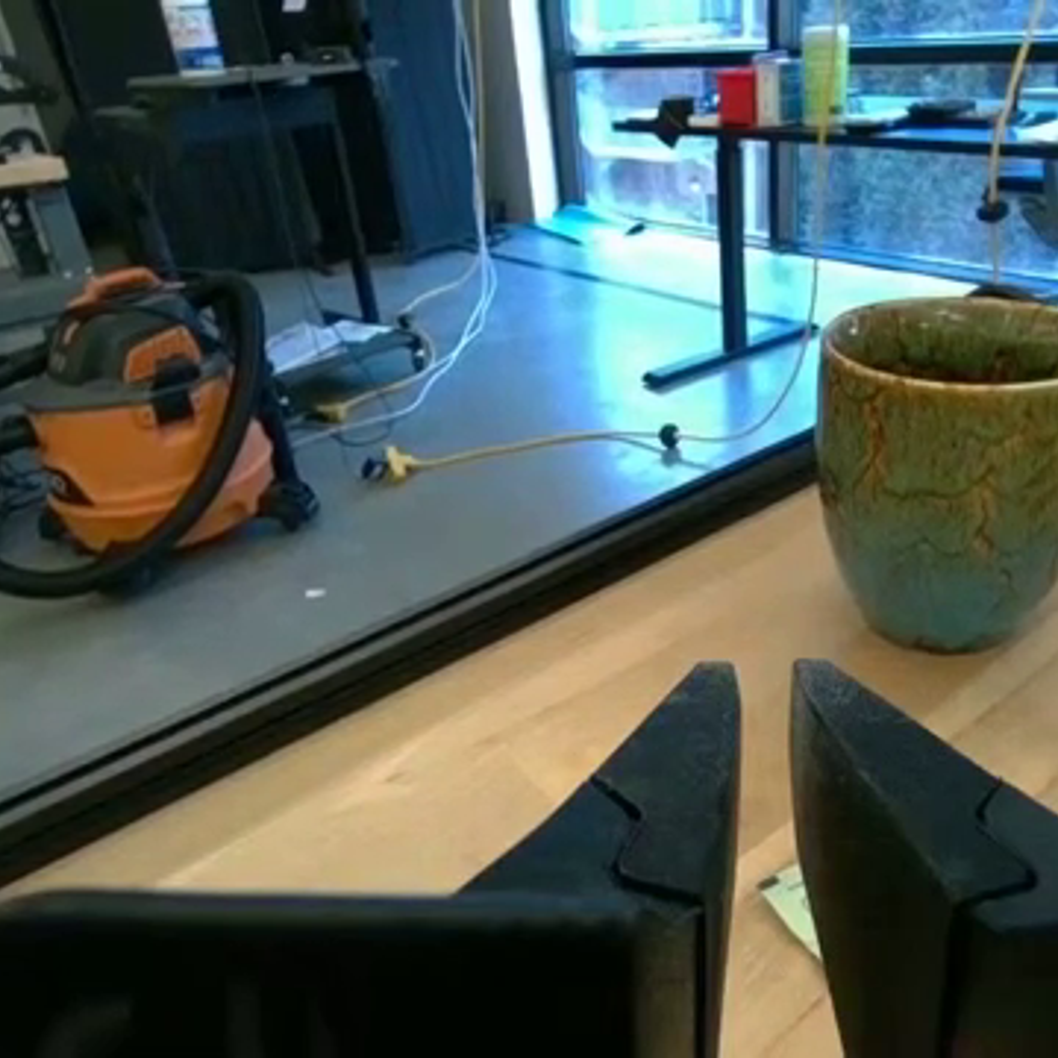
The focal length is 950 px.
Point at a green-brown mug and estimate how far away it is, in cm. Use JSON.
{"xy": [968, 474], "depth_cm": 30.3}
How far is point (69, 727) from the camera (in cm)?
179.3
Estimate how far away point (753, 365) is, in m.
3.419
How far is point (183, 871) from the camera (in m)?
0.288
